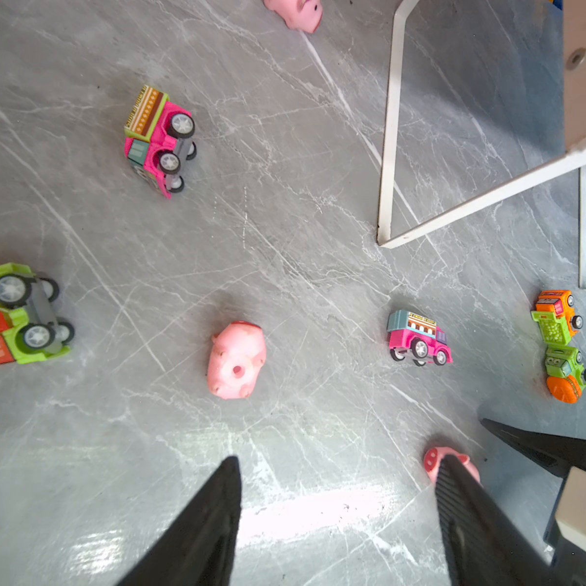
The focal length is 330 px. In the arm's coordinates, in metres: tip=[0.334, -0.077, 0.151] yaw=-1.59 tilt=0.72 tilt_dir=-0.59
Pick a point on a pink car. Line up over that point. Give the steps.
Pink car: at (417, 336)
Spot straight below the gripper: (249, 393)
Error right in the picture ~ 0.118 m
Error up in the picture ~ 0.034 m
Picture right, in the arm's axes = (cos(yaw), sin(yaw)) = (cos(-1.59), sin(-1.59)) = (-0.019, -1.000)
Picture up, in the arm's axes = (-sin(yaw), cos(yaw)) = (1.000, -0.019)
Move = error right * picture right + error up * picture up = 0.118 * (-0.019, -1.000) + 0.034 * (1.000, -0.019) = (0.032, -0.119) m
New position = tip + move = (0.334, -0.077) + (0.032, -0.119) = (0.366, -0.196) m
Distance to move = sqrt(0.032**2 + (-0.119)**2) = 0.123 m
Already lined up (within 0.02 m)? 0.123 >= 0.02, so no
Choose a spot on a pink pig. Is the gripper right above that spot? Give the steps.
Pink pig: at (238, 355)
Spot straight below the gripper: (249, 393)
Error right in the picture ~ -0.011 m
Error up in the picture ~ 0.026 m
Picture right, in the arm's axes = (cos(yaw), sin(yaw)) = (cos(-1.59), sin(-1.59)) = (-0.019, -1.000)
Picture up, in the arm's axes = (-sin(yaw), cos(yaw)) = (1.000, -0.019)
Move = error right * picture right + error up * picture up = -0.011 * (-0.019, -1.000) + 0.026 * (1.000, -0.019) = (0.026, 0.011) m
New position = tip + move = (0.334, -0.077) + (0.026, 0.011) = (0.360, -0.066) m
Distance to move = sqrt(0.026**2 + 0.011**2) = 0.028 m
Lined up (within 0.02 m)? 0.028 >= 0.02, so no
